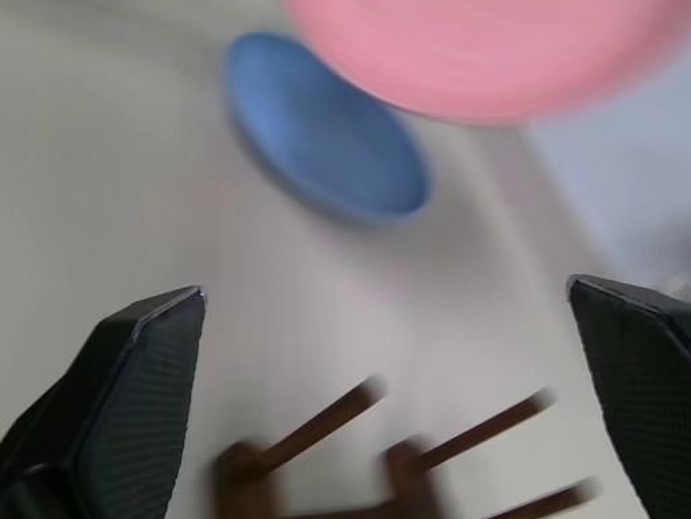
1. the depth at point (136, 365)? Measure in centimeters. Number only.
6.9
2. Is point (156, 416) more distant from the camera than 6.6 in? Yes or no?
no
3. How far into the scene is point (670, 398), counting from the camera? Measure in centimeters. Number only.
7.1
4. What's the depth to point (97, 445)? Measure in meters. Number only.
0.060
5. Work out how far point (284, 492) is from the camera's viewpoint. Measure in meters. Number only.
0.231
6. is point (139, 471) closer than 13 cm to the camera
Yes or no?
yes
